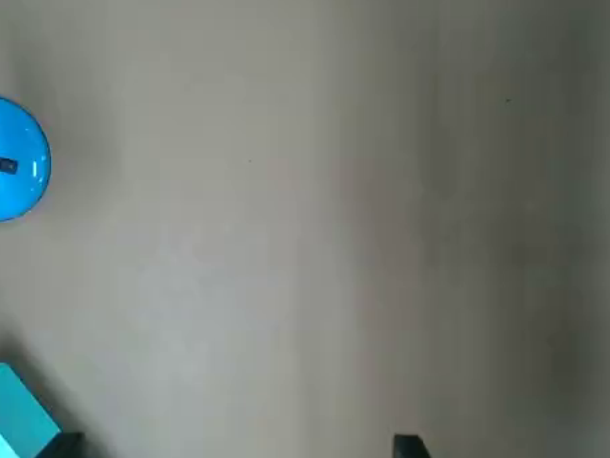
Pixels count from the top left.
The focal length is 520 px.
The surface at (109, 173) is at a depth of 23.4 in.
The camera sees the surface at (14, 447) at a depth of 20.3 in.
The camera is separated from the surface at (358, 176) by 23.8 in.
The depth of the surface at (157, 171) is 23.4 in.
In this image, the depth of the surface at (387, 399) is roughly 24.7 in.
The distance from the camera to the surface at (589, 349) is 24.9 in.
